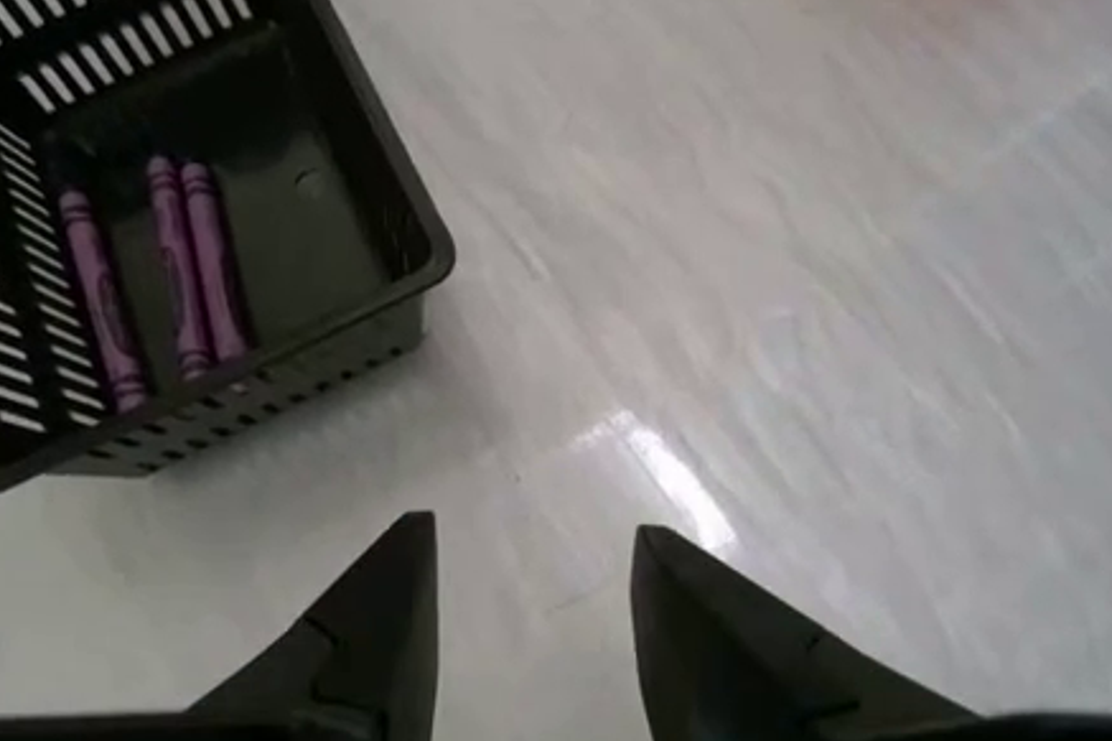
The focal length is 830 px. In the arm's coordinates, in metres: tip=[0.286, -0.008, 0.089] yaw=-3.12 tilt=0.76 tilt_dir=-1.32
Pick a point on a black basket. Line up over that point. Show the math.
Black basket: pixel (100, 62)
Going straight down, the gripper lands at: (581, 635)
Offset right in the image ≈ -0.136 m
Offset up in the image ≈ 0.170 m
Image right, in the arm's axes = (cos(yaw), sin(yaw)) = (cos(-3.12), sin(-3.12)) = (-1.000, -0.022)
Image up, in the arm's axes = (-sin(yaw), cos(yaw)) = (0.022, -1.000)
Move = offset right * image right + offset up * image up = -0.136 * (-1.000, -0.022) + 0.170 * (0.022, -1.000) = (0.140, -0.167) m
Target = tip + move = (0.286, -0.008) + (0.140, -0.167) = (0.426, -0.175) m
Distance to move = sqrt(0.140^2 + (-0.167)^2) = 0.218 m
Lined up to begin with (within 0.02 m)? 0.218 >= 0.02, so no
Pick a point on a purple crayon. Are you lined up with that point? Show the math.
Purple crayon: pixel (87, 253)
Going straight down, the gripper lands at: (581, 635)
Offset right in the image ≈ -0.136 m
Offset up in the image ≈ 0.107 m
Image right, in the arm's axes = (cos(yaw), sin(yaw)) = (cos(-3.12), sin(-3.12)) = (-1.000, -0.022)
Image up, in the arm's axes = (-sin(yaw), cos(yaw)) = (0.022, -1.000)
Move = offset right * image right + offset up * image up = -0.136 * (-1.000, -0.022) + 0.107 * (0.022, -1.000) = (0.138, -0.104) m
Target = tip + move = (0.286, -0.008) + (0.138, -0.104) = (0.424, -0.112) m
Distance to move = sqrt(0.138^2 + (-0.104)^2) = 0.173 m
Lined up (within 0.02 m)? 0.173 >= 0.02, so no
